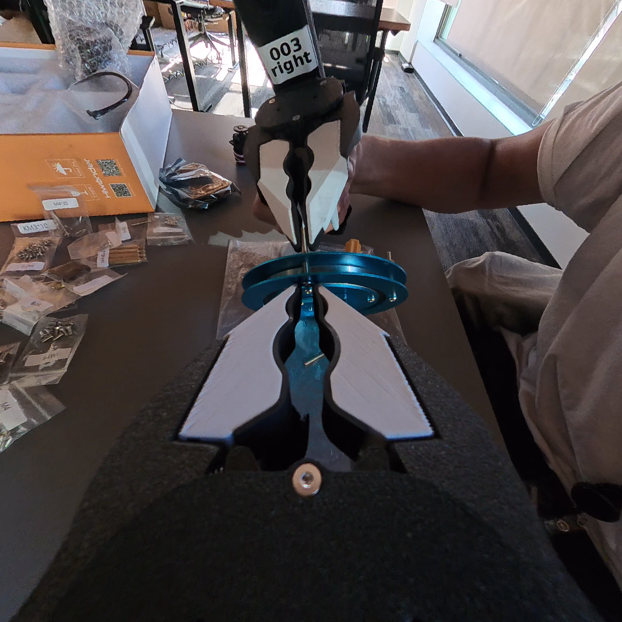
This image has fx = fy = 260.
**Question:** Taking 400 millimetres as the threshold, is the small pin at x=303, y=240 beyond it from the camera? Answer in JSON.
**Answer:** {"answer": false}

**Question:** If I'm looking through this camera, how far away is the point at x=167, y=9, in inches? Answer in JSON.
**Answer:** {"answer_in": 142.7}

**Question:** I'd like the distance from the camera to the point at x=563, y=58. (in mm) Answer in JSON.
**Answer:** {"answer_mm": 1649}

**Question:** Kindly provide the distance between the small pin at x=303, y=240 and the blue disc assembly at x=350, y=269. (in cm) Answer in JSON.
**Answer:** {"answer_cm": 3.5}

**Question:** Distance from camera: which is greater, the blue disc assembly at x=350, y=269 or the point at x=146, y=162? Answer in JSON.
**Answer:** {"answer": "point at x=146, y=162"}

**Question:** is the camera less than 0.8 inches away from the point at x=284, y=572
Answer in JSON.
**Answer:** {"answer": false}

